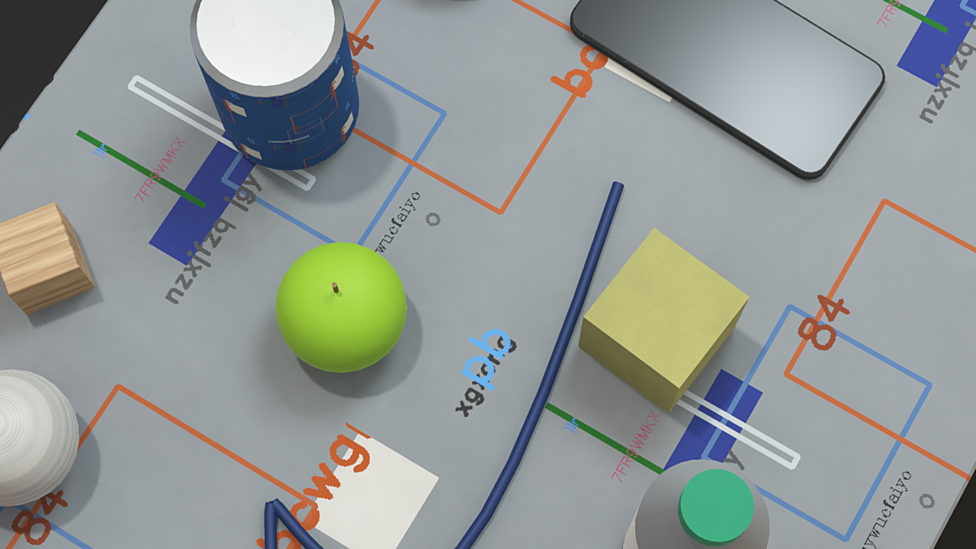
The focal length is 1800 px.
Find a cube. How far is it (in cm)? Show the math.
Position in the image: (661, 320)
Opposite edges: (611, 282), (711, 357)
Size in pixels = sqrt((711 - 611)^2 + (357 - 282)^2) = 125 px
True size ≈ 6.0 cm
Depth = focal length * true size / size in pixels = 1800 * 6.0 / 125 = 86.4 cm
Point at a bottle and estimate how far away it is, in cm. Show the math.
Position in the image: (700, 510)
Opposite edges: (640, 504), (765, 504)
Size in pixels = 765 - 640 = 125 px
True size ≈ 5.3 cm
Depth = focal length * true size / size in pixels = 1800 * 5.3 / 125 = 76.3 cm
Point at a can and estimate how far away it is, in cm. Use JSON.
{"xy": [278, 77], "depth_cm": 85.4}
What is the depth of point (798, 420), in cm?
91.8
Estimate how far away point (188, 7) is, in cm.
98.6
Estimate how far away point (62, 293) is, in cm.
92.8
